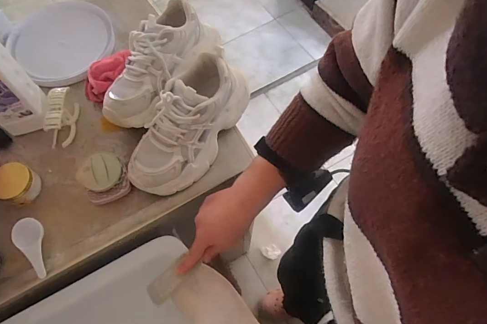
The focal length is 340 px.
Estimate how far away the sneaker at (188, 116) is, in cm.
56.9
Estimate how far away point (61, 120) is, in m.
0.620
